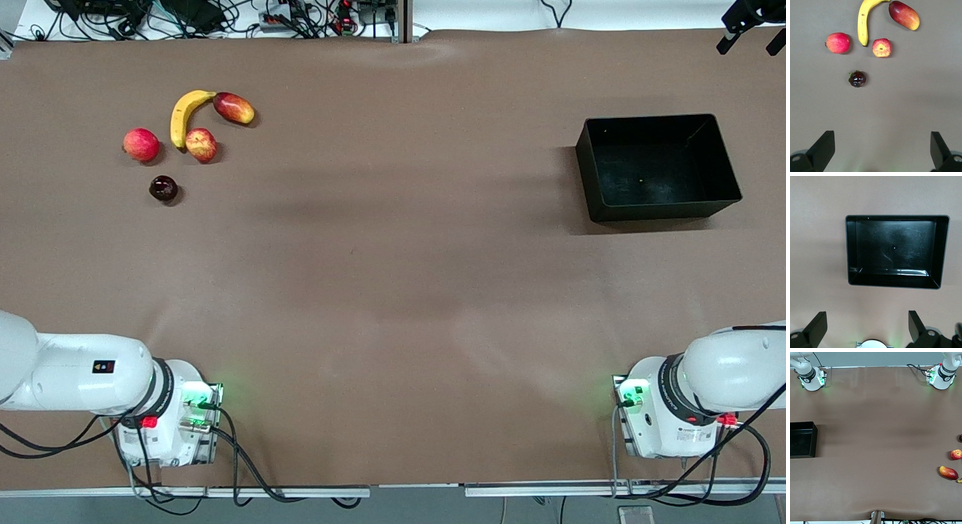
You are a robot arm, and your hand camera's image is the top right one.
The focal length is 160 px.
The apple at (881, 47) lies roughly 42.1 centimeters from the fingertips.
